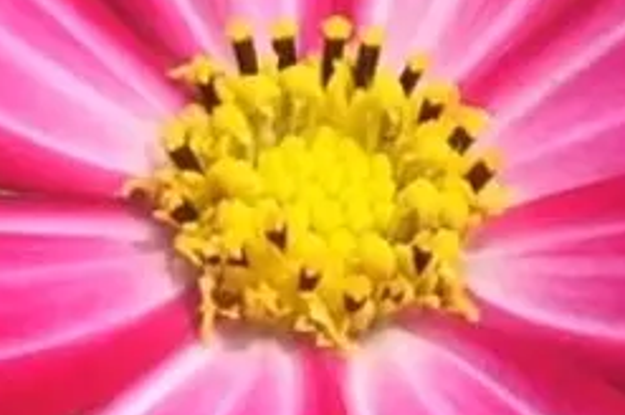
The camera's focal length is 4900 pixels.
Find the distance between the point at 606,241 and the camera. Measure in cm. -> Maybe 22 cm.
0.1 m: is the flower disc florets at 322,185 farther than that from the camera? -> yes
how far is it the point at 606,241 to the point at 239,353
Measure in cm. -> They're about 2 cm apart.
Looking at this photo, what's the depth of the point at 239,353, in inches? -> I'd say 9 in.
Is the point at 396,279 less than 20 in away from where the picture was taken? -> yes
